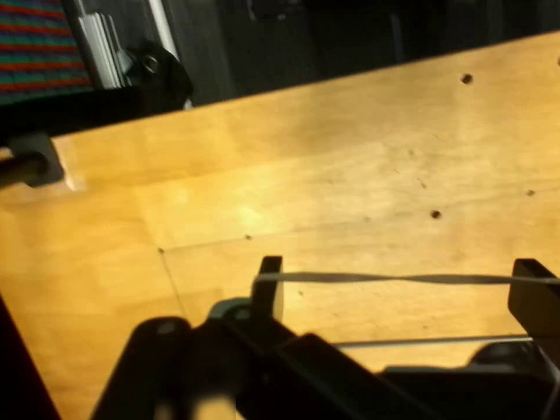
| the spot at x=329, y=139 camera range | 431mm. |
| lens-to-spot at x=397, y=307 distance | 460mm. |
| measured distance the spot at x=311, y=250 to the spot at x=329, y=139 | 124mm. |
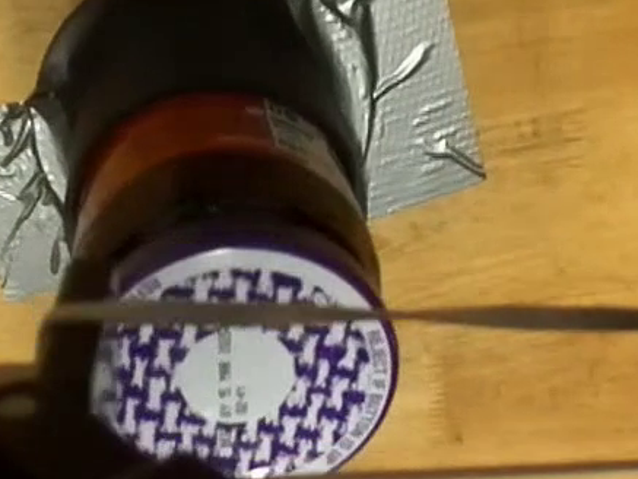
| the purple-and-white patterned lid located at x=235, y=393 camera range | 222mm. |
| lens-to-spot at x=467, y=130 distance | 352mm. |
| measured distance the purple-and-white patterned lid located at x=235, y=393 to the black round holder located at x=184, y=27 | 109mm. |
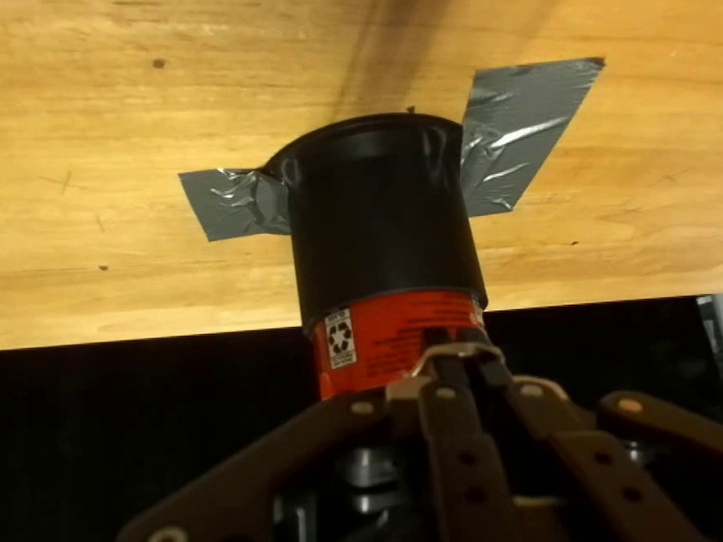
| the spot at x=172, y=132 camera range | 220mm. |
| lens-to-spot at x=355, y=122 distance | 229mm. |
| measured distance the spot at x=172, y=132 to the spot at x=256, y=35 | 58mm. |
